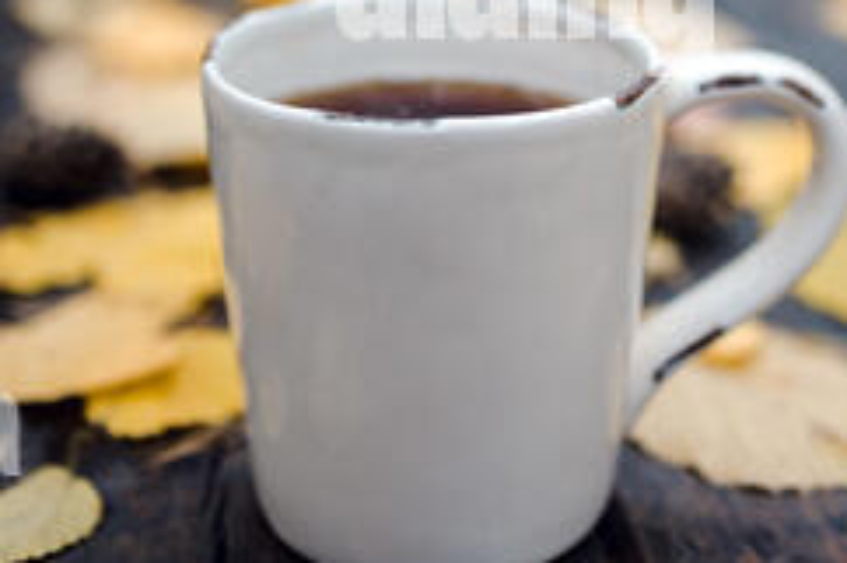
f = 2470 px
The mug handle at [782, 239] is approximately 1.5 inches in width.
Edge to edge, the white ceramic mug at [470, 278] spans 4.0 inches.
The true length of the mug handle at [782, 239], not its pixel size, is 3.1 inches.
